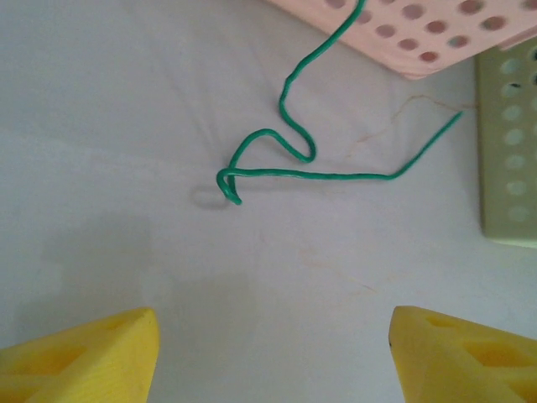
In this image, the perforated pink basket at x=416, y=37 sits on the gripper's right.
Relative to where the jaws point in the wrist view, the perforated pink basket is 7.5 cm up.
The fingertips would draw even with the perforated pink basket after a forward move of 10.0 cm.
